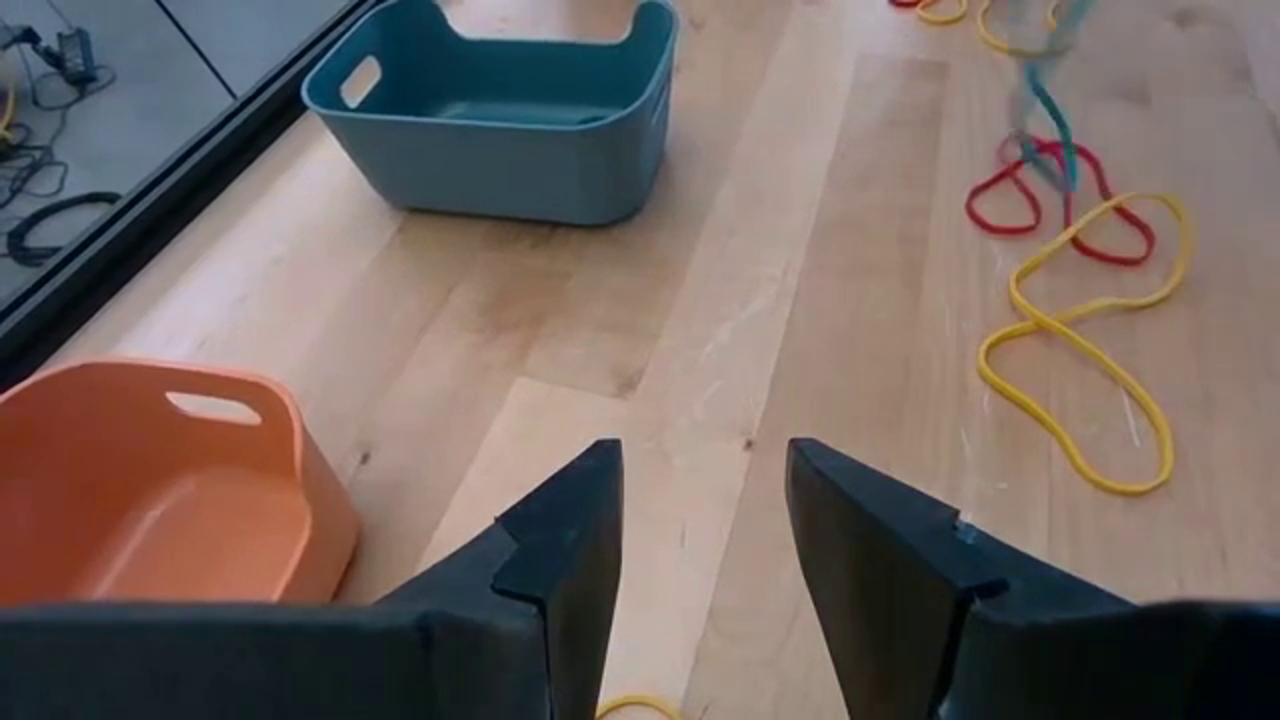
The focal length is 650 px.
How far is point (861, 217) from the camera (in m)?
0.282
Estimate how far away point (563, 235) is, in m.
0.293
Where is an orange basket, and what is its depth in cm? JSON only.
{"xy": [175, 501], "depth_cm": 22.7}
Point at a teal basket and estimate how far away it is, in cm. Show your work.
Position in the image: (509, 129)
Edges: (317, 113), (669, 113)
Size in the image = 669 − 317 = 352 px
Real size ≈ 14.5 cm
Distance from the camera = focal length × real size ÷ size in the image = 650 × 14.5 ÷ 352 = 26.8 cm
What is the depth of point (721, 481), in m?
0.217
